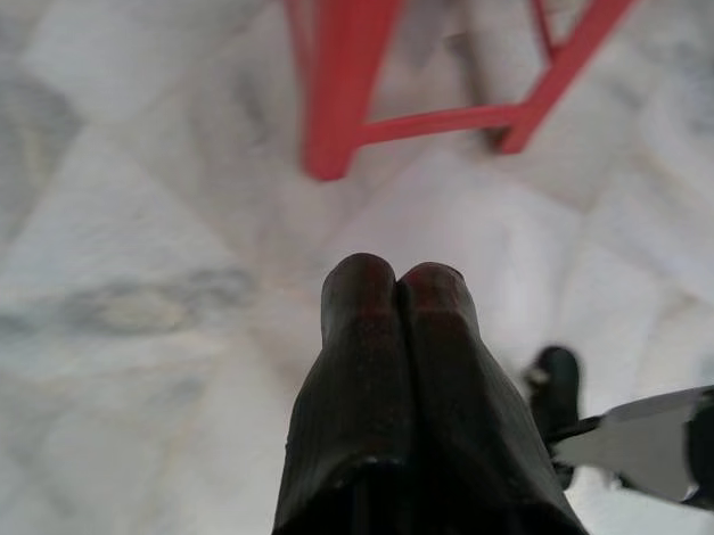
**What depth would a depth sensor at the camera report for point (687, 19)?**
Estimated at 79.6 cm.

**Compared with point (509, 139), is point (342, 82) closer to the camera?**
Yes

**If I drew a straight line from point (687, 19) to point (663, 77), how long would it be?**
Somewhere around 12.3 cm.

**Range to point (663, 77)?**
Depth: 77.5 cm.

**Find the real distance, not the image one, between point (509, 139) and point (607, 250).**
Best guess: 22.7 cm.

**How far from the camera would you say point (607, 250) is?**
The depth is 68.3 cm.

